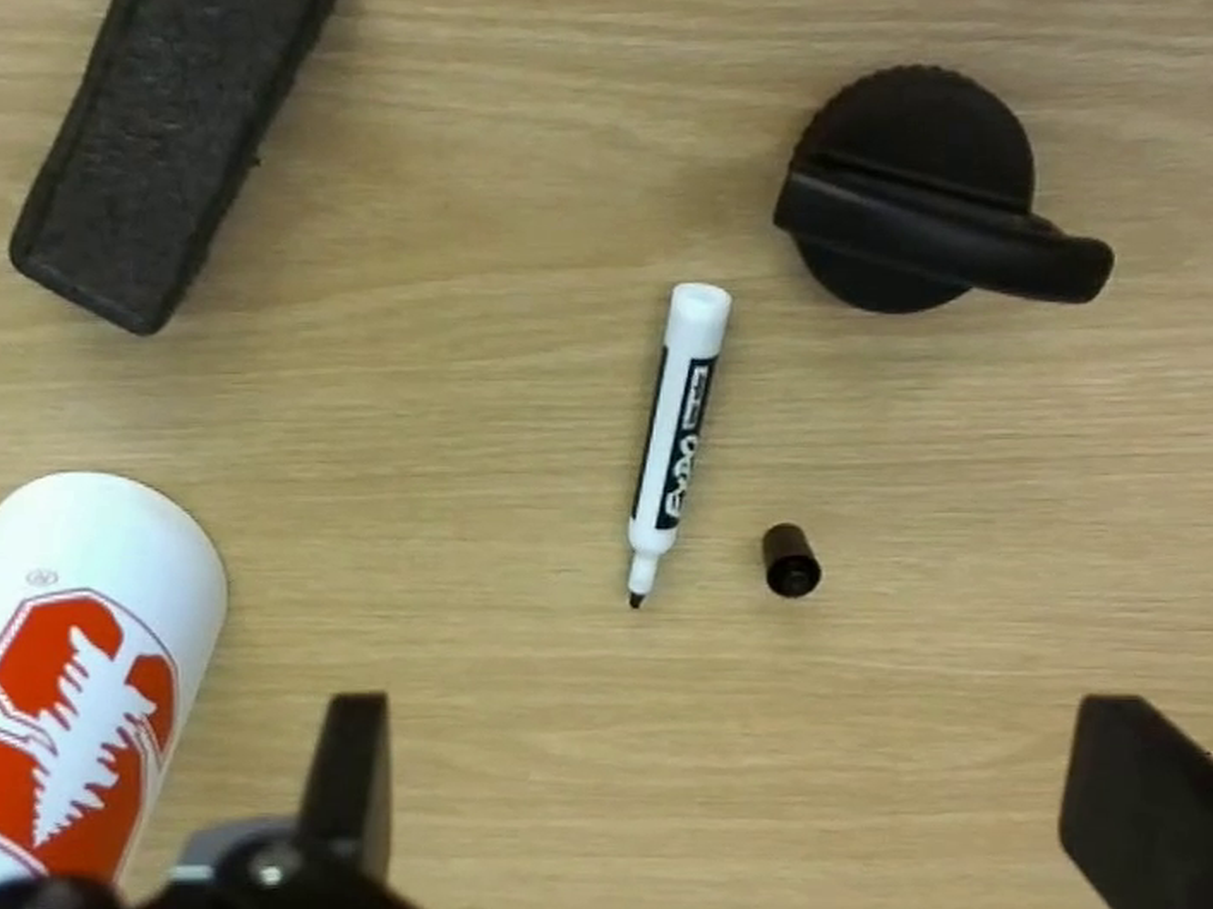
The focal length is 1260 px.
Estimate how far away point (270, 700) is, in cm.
48.8
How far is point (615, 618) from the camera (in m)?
0.46
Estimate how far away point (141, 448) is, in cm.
43.2
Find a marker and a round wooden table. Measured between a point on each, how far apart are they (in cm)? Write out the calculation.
Marker: pixel (676, 426), depth ≈ 40.2 cm
Round wooden table: pixel (445, 374), depth ≈ 41.4 cm
Gap across the image ≈ 7.7 cm
Depth gap = 41.4 - 40.2 = 1.2 cm
Straight-line distance = √(gap across the image² + depth gap²) = √(7.7² + 1.2²) = 7.8 cm
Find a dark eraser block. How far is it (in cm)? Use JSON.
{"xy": [177, 150], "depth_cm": 35.1}
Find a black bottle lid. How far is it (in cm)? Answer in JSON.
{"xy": [910, 192], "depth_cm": 33.4}
